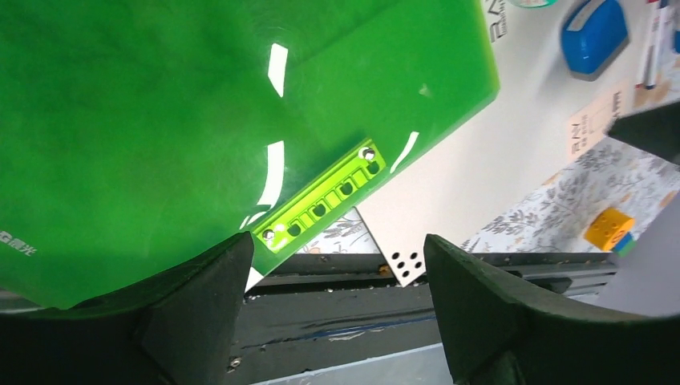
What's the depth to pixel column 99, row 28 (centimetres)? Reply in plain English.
From the lens, pixel column 99, row 28 is about 15.0cm away.

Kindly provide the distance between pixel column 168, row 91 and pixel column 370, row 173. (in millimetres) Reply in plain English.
Pixel column 168, row 91 and pixel column 370, row 173 are 134mm apart.

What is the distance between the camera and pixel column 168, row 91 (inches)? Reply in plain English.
The estimated depth of pixel column 168, row 91 from the camera is 6.8in.

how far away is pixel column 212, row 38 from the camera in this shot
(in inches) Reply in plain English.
From the lens, pixel column 212, row 38 is about 6.7in away.

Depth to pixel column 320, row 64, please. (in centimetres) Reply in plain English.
Pixel column 320, row 64 is at a depth of 19.6cm.

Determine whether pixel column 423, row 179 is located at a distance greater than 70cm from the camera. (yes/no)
no

